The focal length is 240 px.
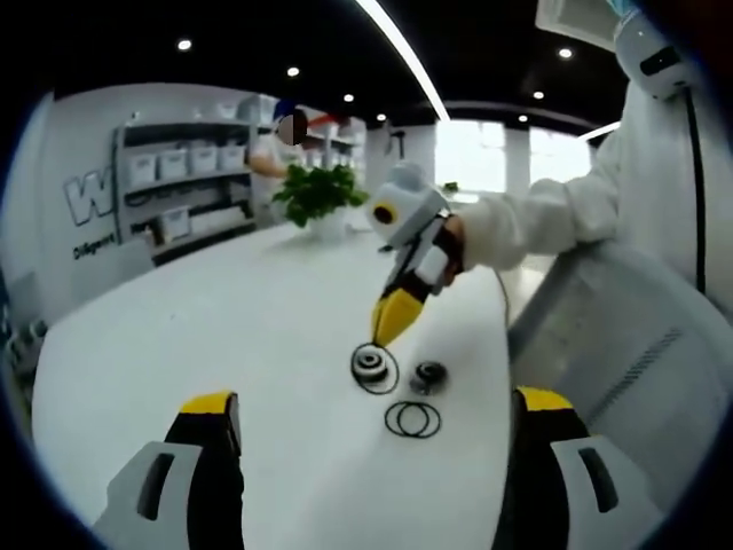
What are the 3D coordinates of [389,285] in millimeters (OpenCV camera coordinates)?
(18, 4, 252)

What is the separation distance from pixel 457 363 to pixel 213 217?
2.622 metres

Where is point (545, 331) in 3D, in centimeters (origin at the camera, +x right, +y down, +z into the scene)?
(24.6, 7.1, 27.8)

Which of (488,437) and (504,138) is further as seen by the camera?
(504,138)

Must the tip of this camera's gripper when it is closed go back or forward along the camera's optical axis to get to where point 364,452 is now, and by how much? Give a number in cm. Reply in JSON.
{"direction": "forward", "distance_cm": 6.2}

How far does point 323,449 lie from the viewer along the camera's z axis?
178 millimetres

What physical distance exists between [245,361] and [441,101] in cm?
480.6

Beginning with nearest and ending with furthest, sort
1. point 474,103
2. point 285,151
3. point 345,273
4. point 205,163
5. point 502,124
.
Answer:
point 345,273 → point 285,151 → point 205,163 → point 474,103 → point 502,124

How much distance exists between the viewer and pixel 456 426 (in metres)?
0.196

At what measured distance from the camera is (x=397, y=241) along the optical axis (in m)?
0.274

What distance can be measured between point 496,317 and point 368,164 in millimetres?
5325

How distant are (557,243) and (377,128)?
5540 millimetres

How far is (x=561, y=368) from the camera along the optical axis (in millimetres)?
226

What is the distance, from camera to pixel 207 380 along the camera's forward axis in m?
0.242

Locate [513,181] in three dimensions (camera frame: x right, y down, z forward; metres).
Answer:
(2.973, -2.103, 4.196)

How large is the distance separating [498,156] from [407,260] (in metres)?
5.366

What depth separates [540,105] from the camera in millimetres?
2751

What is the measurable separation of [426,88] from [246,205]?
3088 mm

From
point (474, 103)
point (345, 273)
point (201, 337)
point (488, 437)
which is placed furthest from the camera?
point (474, 103)

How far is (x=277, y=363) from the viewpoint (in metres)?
0.288

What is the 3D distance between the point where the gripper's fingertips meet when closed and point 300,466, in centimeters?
12.7

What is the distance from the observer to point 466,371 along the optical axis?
267mm

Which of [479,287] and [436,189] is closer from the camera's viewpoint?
[436,189]

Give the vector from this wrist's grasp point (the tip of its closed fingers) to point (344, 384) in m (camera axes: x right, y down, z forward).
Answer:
(-0.035, 0.058, 0.143)

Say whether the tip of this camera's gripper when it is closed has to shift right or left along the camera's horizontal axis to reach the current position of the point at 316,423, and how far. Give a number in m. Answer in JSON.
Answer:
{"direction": "left", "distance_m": 0.058}

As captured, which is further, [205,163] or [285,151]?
[205,163]

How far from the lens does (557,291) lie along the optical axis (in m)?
0.271
